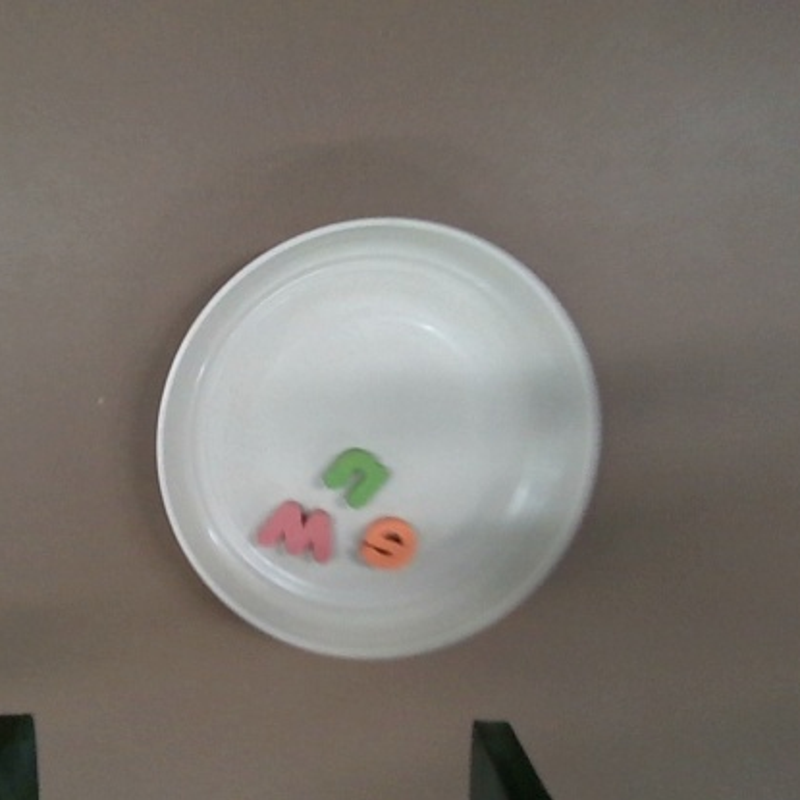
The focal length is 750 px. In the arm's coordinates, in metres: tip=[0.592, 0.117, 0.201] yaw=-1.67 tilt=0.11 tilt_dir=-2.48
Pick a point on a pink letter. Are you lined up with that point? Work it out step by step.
Pink letter: pixel (301, 531)
Spot straight below the gripper: (252, 513)
Error right in the picture ~ 0.024 m
Error up in the picture ~ -0.008 m
Picture right, in the arm's axes = (cos(yaw), sin(yaw)) = (cos(-1.67), sin(-1.67)) = (-0.099, -0.995)
Picture up, in the arm's axes = (-sin(yaw), cos(yaw)) = (0.995, -0.099)
Move = error right * picture right + error up * picture up = 0.024 * (-0.099, -0.995) + (-0.008) * (0.995, -0.099) = (-0.010, -0.023) m
Target = tip + move = (0.592, 0.117) + (-0.010, -0.023) = (0.582, 0.094) m
Distance to move = sqrt((-0.010)**2 + (-0.023)**2) = 0.025 m
Lined up (within 0.02 m)? 0.025 >= 0.02, so no
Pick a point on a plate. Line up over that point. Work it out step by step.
Plate: pixel (392, 338)
Spot straight below the gripper: (252, 513)
Error right in the picture ~ 0.066 m
Error up in the picture ~ 0.082 m
Picture right, in the arm's axes = (cos(yaw), sin(yaw)) = (cos(-1.67), sin(-1.67)) = (-0.099, -0.995)
Picture up, in the arm's axes = (-sin(yaw), cos(yaw)) = (0.995, -0.099)
Move = error right * picture right + error up * picture up = 0.066 * (-0.099, -0.995) + 0.082 * (0.995, -0.099) = (0.075, -0.074) m
Target = tip + move = (0.592, 0.117) + (0.075, -0.074) = (0.667, 0.043) m
Distance to move = sqrt(0.075**2 + (-0.074)**2) = 0.105 m
Lined up to begin with (within 0.02 m)? 0.105 >= 0.02, so no
